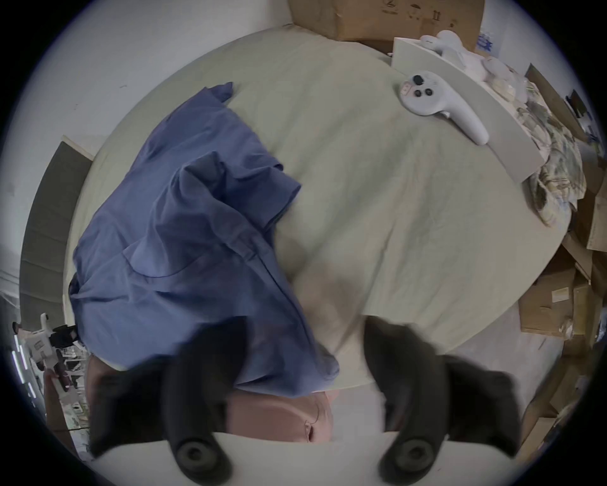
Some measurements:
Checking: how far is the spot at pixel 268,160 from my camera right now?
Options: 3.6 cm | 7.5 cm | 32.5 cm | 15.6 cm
15.6 cm
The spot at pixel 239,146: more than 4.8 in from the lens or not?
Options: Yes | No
Yes
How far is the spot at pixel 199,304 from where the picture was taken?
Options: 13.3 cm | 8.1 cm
13.3 cm
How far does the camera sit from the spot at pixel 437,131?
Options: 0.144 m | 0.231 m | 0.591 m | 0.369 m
0.144 m
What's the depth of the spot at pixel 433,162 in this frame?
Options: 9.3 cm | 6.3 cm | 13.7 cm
13.7 cm
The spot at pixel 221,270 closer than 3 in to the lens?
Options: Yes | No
No
